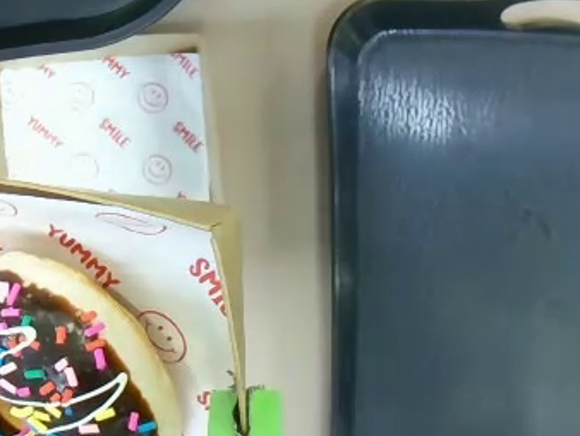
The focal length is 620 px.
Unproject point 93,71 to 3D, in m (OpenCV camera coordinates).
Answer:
(-0.113, -0.087, 0.345)

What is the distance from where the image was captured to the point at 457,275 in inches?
15.24

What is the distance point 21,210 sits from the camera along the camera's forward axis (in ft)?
0.451

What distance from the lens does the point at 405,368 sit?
0.409 m

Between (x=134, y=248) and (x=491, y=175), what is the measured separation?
0.920 feet

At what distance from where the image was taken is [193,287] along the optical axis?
0.459 feet

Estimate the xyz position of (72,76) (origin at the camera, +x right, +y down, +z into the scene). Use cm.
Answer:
(-12.6, -8.5, 34.5)

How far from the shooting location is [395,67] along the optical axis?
0.347m

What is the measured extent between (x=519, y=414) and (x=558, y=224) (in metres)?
0.148

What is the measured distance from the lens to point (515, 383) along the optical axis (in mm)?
415

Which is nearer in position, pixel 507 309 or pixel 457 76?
pixel 457 76

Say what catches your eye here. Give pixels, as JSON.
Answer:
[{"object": "box wall", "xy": [230, 256]}]

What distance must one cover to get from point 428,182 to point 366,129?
0.163 ft

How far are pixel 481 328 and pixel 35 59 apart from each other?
329 mm

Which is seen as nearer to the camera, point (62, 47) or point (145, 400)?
point (145, 400)

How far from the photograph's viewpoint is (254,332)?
1.318ft

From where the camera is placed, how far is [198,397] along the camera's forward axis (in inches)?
5.93

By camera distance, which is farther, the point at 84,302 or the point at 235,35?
the point at 235,35
